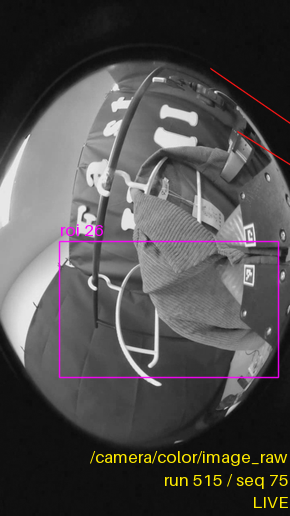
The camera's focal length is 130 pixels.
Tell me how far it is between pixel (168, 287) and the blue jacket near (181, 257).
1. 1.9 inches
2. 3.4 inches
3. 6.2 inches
1
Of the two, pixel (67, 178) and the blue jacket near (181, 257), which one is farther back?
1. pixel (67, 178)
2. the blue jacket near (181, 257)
1
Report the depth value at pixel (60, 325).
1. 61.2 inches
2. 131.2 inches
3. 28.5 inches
3
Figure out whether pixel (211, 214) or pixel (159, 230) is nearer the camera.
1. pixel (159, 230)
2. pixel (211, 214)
1
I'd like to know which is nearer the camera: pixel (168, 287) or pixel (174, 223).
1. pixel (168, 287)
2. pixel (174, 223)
2
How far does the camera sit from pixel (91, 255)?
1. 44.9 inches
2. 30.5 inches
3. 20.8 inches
1
